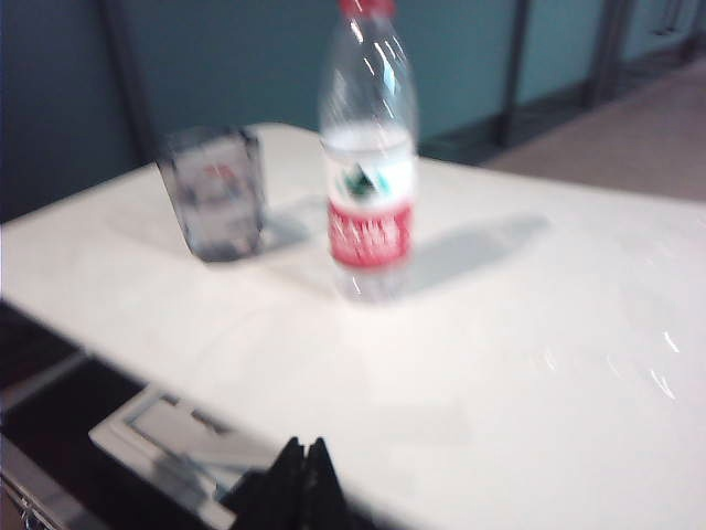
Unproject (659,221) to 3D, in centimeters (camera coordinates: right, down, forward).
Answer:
(30.2, -4.2, 50.8)

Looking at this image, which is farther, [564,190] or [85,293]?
[564,190]

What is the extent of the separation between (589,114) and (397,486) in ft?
12.669

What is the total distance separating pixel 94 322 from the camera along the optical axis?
0.395m

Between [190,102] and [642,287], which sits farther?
[190,102]

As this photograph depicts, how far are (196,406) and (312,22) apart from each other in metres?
1.757

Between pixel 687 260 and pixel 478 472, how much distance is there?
0.308 metres

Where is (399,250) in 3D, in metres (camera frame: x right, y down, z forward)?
(0.031, -0.010, 0.376)

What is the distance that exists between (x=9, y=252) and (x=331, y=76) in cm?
38.2

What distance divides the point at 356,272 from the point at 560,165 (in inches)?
108.00

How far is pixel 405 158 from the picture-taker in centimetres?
33.8

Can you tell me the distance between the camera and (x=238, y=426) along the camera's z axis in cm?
30.8

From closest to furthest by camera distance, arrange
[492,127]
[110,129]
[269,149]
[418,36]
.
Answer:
[269,149] < [110,129] < [418,36] < [492,127]

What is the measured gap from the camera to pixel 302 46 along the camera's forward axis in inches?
71.05

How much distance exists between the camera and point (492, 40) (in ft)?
9.112

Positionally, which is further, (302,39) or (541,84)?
(541,84)

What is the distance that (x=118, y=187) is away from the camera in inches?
24.34

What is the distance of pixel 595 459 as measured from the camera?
280 millimetres

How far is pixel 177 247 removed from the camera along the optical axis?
49.0cm

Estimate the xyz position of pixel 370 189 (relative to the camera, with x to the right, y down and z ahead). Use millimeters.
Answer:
(7, -50, 338)

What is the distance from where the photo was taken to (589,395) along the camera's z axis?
12.56 inches

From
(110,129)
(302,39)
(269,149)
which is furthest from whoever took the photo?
(302,39)

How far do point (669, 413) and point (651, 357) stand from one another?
0.051 m
